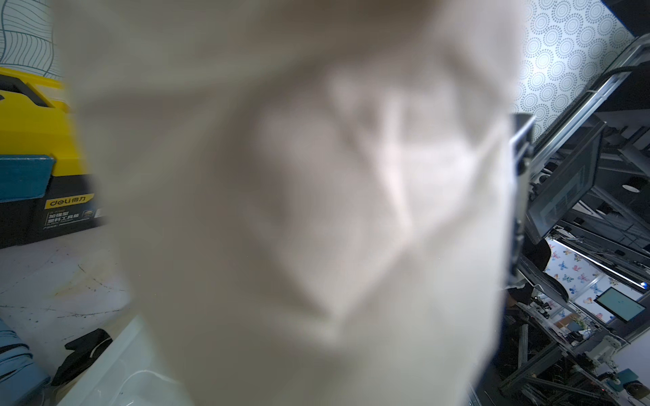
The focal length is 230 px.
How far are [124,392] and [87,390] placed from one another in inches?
6.24

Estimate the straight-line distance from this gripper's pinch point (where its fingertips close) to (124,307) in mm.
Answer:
396

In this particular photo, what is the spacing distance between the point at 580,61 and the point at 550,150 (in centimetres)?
20.7

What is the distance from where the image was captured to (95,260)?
0.368 meters

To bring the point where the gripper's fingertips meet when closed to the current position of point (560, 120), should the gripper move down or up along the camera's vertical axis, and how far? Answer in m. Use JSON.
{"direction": "up", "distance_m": 0.238}

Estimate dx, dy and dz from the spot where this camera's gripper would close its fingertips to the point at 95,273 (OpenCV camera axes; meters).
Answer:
(-0.348, 0.060, 0.257)

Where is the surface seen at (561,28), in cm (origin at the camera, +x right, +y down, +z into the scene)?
(57.5, -37.8, 54.2)

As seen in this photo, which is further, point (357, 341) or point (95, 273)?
point (95, 273)

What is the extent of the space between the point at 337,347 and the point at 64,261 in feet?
1.524

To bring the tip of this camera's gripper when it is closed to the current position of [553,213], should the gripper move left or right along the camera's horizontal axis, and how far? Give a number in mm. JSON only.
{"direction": "right", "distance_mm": 640}

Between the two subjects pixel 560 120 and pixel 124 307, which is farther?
pixel 560 120

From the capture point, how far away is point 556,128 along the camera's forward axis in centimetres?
58.8

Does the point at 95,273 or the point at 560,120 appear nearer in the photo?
the point at 95,273

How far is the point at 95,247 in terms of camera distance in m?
0.382

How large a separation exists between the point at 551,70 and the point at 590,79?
10.4 cm

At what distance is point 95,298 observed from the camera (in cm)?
32.8

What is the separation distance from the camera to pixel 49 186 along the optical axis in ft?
0.949

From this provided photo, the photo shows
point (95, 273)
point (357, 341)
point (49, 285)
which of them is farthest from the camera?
point (95, 273)

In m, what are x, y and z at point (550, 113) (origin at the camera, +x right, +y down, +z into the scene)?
(0.609, -0.207, 0.600)

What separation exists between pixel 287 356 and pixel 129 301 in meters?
0.396

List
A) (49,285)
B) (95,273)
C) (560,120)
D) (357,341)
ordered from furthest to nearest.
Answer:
(560,120) > (95,273) > (49,285) > (357,341)

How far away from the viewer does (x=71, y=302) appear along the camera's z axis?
1.010 feet

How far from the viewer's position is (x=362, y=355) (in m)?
0.092

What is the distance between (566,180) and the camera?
21.69 inches

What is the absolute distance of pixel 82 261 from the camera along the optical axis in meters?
0.354

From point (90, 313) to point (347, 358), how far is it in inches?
16.40

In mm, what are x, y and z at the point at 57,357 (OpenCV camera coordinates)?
(-304, 173, 263)
